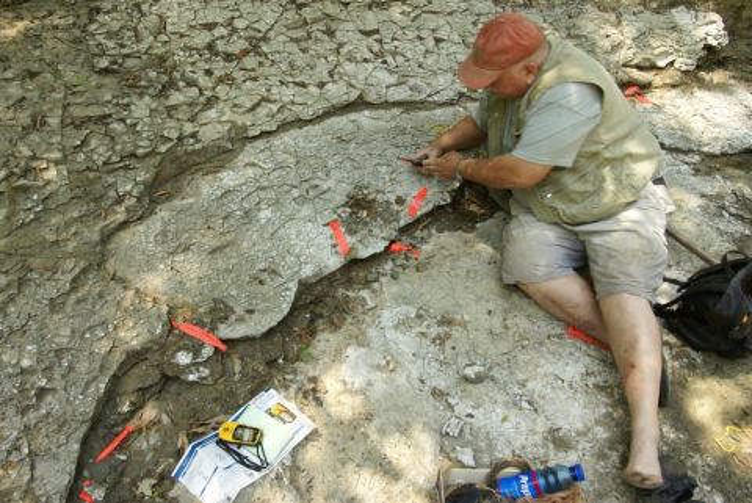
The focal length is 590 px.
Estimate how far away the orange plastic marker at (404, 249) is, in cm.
268.2
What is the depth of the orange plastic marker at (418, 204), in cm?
277.5
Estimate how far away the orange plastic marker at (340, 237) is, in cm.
259.6
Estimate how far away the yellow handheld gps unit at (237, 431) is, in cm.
206.8
